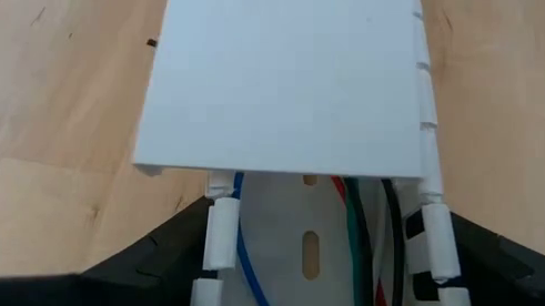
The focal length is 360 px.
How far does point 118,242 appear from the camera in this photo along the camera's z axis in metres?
0.095

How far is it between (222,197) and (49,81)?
0.236ft

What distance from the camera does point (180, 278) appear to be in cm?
6.7

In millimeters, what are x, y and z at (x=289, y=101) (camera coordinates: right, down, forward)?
(3, -11, 74)

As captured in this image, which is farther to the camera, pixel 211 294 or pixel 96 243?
pixel 96 243

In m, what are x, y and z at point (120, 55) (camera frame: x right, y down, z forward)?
(-0.048, -0.031, 0.113)

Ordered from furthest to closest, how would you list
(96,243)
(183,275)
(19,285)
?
(96,243)
(183,275)
(19,285)

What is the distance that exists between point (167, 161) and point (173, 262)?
0.019 metres

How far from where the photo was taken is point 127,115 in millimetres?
107

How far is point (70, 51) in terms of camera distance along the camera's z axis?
0.372 feet

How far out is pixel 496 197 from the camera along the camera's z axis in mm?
94

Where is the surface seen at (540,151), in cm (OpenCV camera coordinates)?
(7.4, 0.0, 9.7)

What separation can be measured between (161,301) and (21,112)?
83mm

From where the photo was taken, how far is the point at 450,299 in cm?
7.3

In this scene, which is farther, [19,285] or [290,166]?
[290,166]

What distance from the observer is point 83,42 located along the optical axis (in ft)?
0.375

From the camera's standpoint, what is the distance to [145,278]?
58mm

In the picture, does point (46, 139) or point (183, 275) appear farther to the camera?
point (46, 139)

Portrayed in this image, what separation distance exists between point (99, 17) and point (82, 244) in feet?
0.237

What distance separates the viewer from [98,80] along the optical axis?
0.362 ft

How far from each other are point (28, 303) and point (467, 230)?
0.258 ft

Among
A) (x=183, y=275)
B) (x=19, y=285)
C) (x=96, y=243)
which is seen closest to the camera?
(x=19, y=285)

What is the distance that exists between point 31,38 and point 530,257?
146 mm
